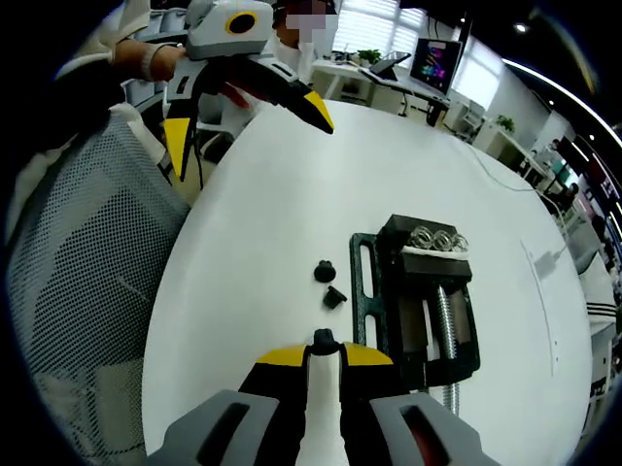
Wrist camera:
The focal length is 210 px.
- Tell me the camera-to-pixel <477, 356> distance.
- ~0.140 metres
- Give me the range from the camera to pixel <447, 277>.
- ~0.148 metres
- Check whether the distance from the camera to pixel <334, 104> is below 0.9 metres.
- yes
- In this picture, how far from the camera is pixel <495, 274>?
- ~0.212 metres
